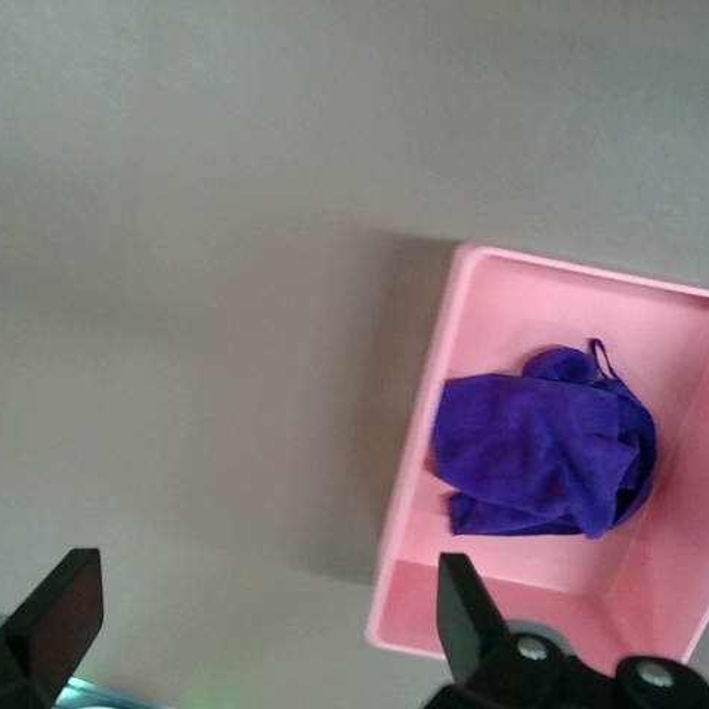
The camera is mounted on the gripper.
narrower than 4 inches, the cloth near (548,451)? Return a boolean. False
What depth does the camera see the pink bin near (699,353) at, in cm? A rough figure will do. 46 centimeters, roughly.
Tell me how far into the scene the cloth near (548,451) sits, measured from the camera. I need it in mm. Looks like 457 millimeters.
